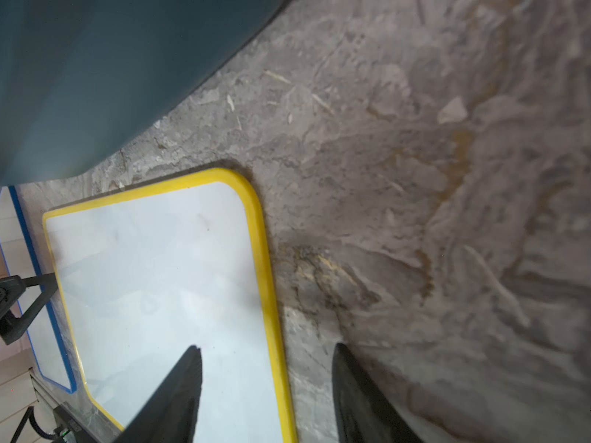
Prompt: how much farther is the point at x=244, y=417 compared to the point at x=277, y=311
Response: about 24 millimetres

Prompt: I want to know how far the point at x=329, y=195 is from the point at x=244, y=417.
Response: about 124 millimetres

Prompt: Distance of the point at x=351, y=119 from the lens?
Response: about 81 millimetres

